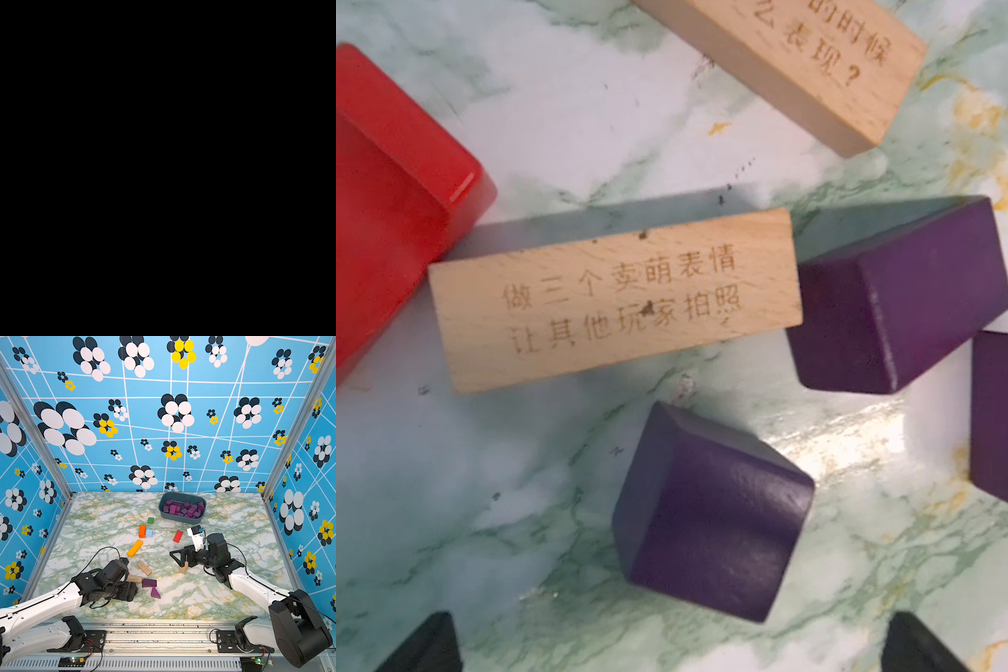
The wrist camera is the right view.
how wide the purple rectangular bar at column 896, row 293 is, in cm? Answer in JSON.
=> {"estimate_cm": 3.1}
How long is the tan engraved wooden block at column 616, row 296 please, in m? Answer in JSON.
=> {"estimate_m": 0.076}
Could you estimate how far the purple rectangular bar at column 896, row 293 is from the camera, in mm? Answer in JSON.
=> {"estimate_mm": 119}
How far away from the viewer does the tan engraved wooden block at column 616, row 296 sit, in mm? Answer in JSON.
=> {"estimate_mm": 113}
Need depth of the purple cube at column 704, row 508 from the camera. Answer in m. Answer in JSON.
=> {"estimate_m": 0.111}
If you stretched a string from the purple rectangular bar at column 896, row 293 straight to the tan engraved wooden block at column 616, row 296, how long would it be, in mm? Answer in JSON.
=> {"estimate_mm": 61}
